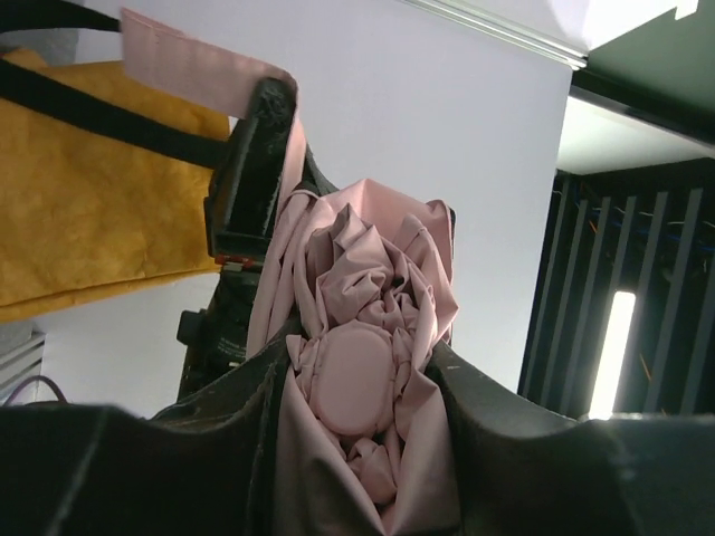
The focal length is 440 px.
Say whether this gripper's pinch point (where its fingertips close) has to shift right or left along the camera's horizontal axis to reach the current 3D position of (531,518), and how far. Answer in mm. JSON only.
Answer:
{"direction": "right", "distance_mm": 21}

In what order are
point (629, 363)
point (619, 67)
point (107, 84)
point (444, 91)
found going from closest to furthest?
point (107, 84) → point (444, 91) → point (619, 67) → point (629, 363)

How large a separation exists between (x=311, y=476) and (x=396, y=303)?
4.9 cm

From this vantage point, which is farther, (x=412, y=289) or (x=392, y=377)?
(x=412, y=289)

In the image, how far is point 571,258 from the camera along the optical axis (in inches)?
93.57

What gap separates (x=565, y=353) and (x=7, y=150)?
2.509 meters

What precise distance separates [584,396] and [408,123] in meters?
1.930

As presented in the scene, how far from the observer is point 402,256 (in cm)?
12.9

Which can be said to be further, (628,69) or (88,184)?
(628,69)

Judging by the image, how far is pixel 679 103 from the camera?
4.803 feet

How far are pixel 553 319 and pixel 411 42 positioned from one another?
2003mm

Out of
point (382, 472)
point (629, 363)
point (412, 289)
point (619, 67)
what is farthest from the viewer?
point (629, 363)

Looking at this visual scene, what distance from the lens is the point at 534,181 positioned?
0.965 m

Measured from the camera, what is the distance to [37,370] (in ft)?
2.298

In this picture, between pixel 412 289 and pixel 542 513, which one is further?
pixel 412 289

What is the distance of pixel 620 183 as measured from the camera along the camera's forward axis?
2.165m

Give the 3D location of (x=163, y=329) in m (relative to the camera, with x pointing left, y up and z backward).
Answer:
(0.351, -0.106, -0.762)

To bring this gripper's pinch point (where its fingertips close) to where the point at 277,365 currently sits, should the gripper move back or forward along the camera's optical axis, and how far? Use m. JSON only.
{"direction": "back", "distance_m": 0.050}

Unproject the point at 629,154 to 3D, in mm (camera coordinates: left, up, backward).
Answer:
(-1144, 494, -1869)

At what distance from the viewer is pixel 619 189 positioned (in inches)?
85.17

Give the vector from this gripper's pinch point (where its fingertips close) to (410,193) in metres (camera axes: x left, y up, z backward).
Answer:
(-0.095, 0.171, -0.731)

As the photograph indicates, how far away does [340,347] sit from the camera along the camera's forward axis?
105 millimetres

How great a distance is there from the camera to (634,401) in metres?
1.922

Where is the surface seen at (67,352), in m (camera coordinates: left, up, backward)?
(0.492, -0.138, -0.719)

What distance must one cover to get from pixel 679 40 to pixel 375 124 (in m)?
0.917

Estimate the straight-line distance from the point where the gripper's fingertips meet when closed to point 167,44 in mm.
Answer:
147

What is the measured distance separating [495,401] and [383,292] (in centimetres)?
5.1
